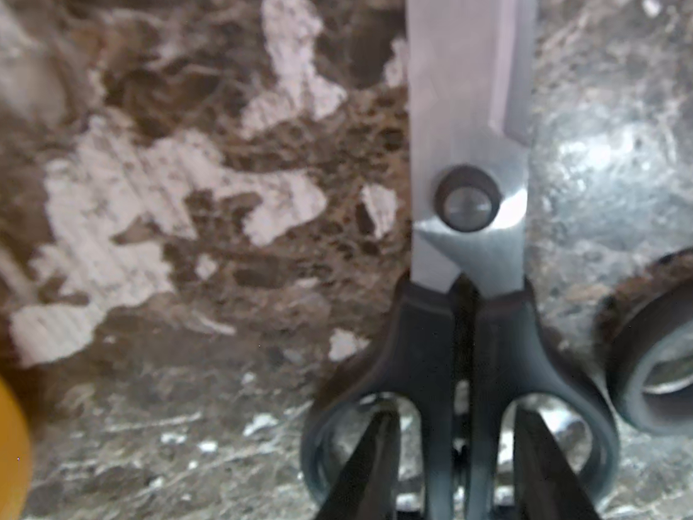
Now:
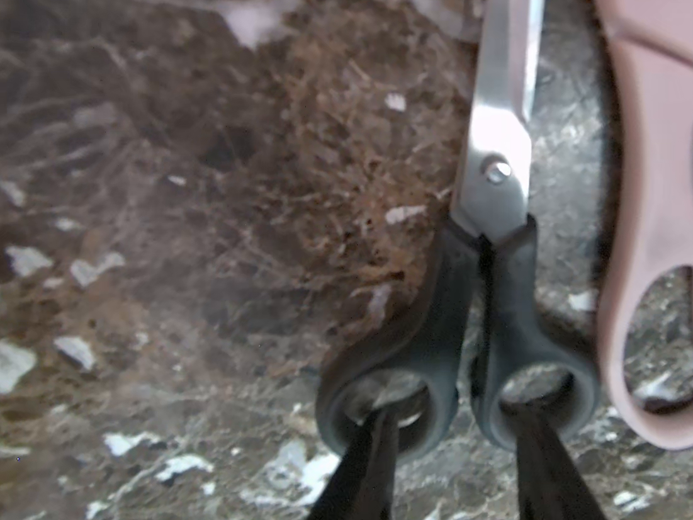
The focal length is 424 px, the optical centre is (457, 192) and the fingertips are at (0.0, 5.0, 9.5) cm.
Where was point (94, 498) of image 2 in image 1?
[267, 408]
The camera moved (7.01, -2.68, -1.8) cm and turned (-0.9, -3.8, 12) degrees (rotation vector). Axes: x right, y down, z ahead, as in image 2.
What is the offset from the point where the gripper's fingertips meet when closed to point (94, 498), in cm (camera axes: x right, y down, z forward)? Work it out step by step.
Match in image 1: (267, 408)
Lens distortion: small
With the camera's turn undone = (267, 408) rotated by (0.9, 3.8, -12) degrees = (347, 426)
Parallax in x = 347 - 94 = 253 px
Pixels from centre = 347 - 457 = -110 px
Depth = (focal length * move right - pixels from centre * move ahead) / parallax = (424 * 7.01 - (-110) * (-1.8)) / 253 = (2972.24 - 198) / 253 = 2774.24 / 253 = 11.0 cm
Right of the camera ~ -9.5 cm
Down from the camera ~ 7.5 cm
From the fingertips = (right, down, depth) - fingertips = (-9.5, 7.5, 11.0) - (0.0, 5.0, 9.5) = (-9.5, 2.5, 1.5) cm
Is that point where the fingertips would close? no
